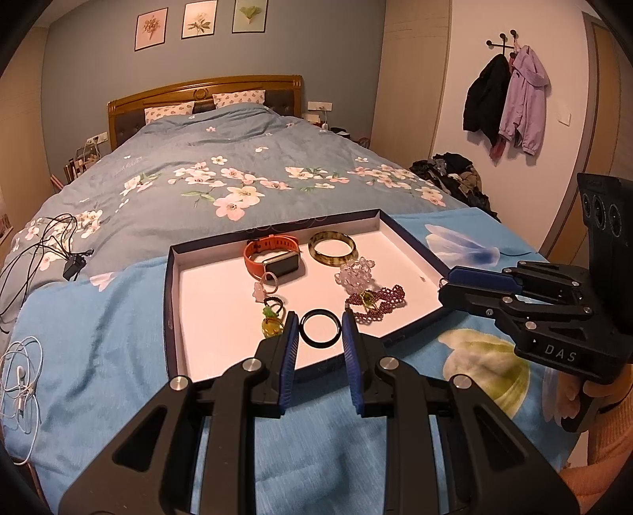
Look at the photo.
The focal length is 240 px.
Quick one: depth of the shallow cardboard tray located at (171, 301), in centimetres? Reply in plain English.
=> The depth of the shallow cardboard tray located at (171, 301) is 20.2cm.
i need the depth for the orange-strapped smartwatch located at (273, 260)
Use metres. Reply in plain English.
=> The camera is separated from the orange-strapped smartwatch located at (273, 260) by 0.254m.
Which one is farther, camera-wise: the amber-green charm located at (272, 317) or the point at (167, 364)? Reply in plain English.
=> Measured from the camera, the farther of the amber-green charm located at (272, 317) and the point at (167, 364) is the amber-green charm located at (272, 317).
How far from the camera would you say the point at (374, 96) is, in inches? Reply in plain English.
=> Along the camera's viewing axis, the point at (374, 96) is 86.5in out.
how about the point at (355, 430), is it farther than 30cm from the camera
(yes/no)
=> No.
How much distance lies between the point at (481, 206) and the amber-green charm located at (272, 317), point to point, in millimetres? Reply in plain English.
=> Straight-line distance, the point at (481, 206) to the amber-green charm located at (272, 317): 1645mm.
